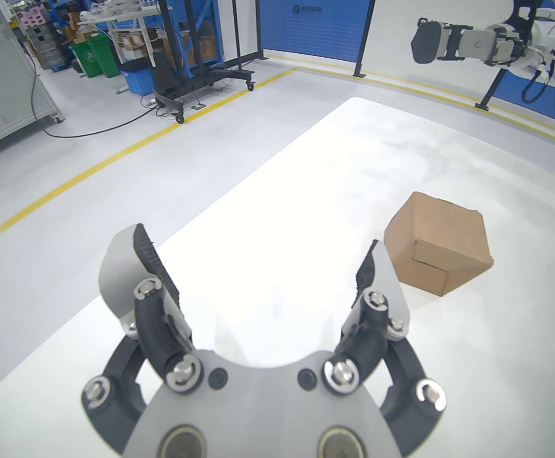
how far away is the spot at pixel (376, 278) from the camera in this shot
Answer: 95 mm
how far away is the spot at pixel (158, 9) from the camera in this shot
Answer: 1634 mm
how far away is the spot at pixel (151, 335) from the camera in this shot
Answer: 69 mm
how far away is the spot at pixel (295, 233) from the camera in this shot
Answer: 307 mm
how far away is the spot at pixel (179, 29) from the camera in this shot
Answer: 1927 mm
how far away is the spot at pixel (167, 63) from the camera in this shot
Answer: 1753 mm
